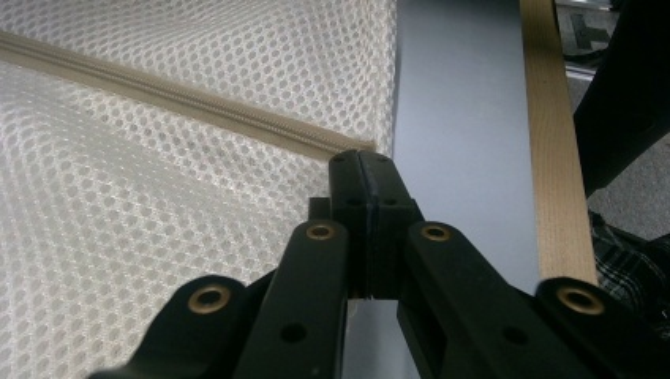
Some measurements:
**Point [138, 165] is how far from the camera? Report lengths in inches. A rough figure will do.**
4 inches

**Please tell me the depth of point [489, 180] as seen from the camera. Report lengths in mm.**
123 millimeters

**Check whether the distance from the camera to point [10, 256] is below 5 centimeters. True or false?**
False

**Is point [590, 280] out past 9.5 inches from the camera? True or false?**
False

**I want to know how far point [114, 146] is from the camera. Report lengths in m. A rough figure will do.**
0.11 meters

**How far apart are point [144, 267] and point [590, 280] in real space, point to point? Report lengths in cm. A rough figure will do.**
15 centimeters

